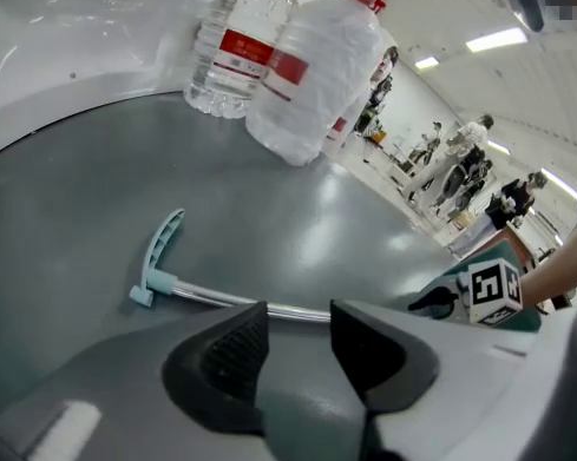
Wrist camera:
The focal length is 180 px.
Find the distance between the grip seen at (162,283) and the camera. Measure in mm. Digits only.
172
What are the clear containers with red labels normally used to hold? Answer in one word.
liquid
Report the depth value at the handle seen at (217,297). Measure in mm. Digits only.
198
does the surface at (201,224) exceed 110 mm in distance from the camera
Yes or no?
Yes
What margin of depth does the surface at (412,211) have over the surface at (197,123)? Measure in mm. Digits only.
1664
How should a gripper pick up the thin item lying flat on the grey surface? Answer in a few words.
close the fingers across its shaft
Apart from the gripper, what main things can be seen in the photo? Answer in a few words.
plastic bottles, blue-ended metal rod, patterned cube, people, ceiling lights
